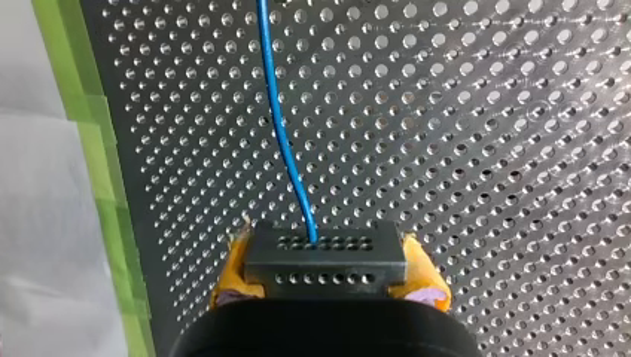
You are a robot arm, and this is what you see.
| more distant of the rigid connector at pixel (x=325, y=258) / point (x=572, y=51) | point (x=572, y=51) |
| deeper object, point (x=581, y=265) vs point (x=40, y=244) | point (x=40, y=244) |
| viewer distance to point (x=421, y=127) | 0.344 m |
| point (x=64, y=322) camera range | 0.583 m |
| range to point (x=600, y=322) | 0.373 m |
| camera depth of point (x=88, y=24) | 0.385 m |
| spatial distance the rigid connector at pixel (x=325, y=258) to point (x=88, y=24) | 0.372 m |
